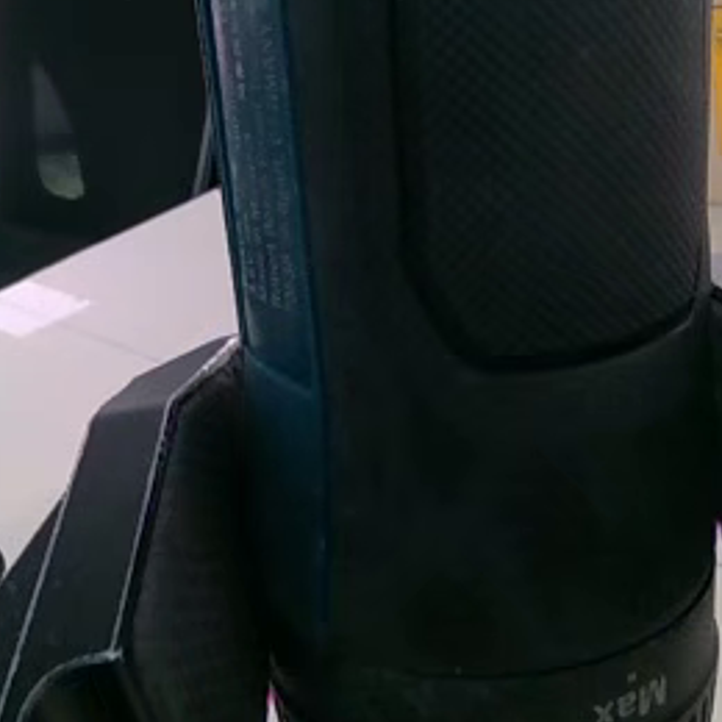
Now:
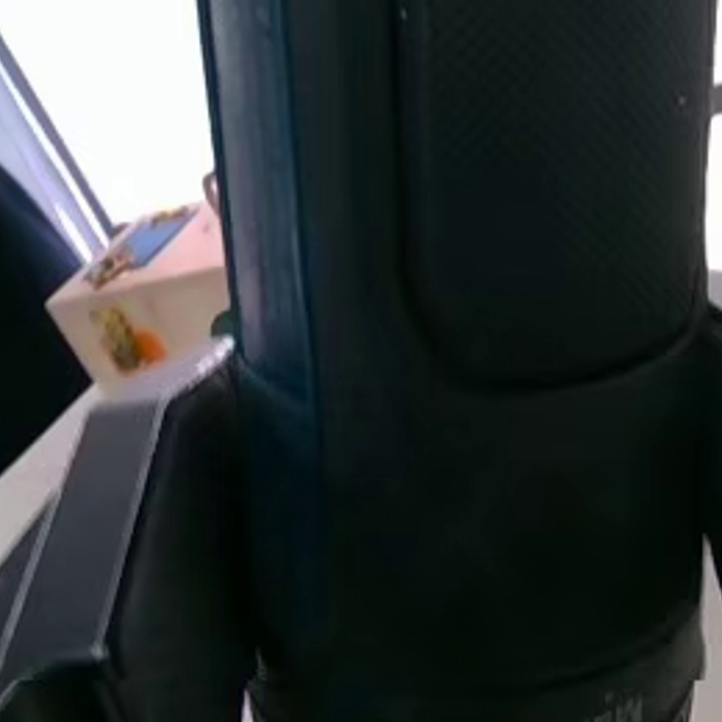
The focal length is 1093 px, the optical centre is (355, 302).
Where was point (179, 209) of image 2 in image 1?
out of view
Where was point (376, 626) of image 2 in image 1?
on the gripper
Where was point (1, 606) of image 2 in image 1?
on the gripper
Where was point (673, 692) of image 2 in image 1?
on the gripper
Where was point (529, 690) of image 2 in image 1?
on the gripper
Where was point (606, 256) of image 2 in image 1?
on the gripper
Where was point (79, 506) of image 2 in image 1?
on the gripper
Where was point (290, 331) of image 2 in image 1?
on the gripper
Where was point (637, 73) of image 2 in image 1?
on the gripper
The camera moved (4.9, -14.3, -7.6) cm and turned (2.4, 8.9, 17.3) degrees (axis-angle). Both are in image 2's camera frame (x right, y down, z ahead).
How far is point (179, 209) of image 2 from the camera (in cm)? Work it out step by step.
In image 1: out of view, so can't triangulate
Estimated depth ≈ 88.1 cm
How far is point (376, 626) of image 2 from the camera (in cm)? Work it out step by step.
In image 1: it moves with the camera, so can't triangulate
Estimated depth ≈ 8.0 cm
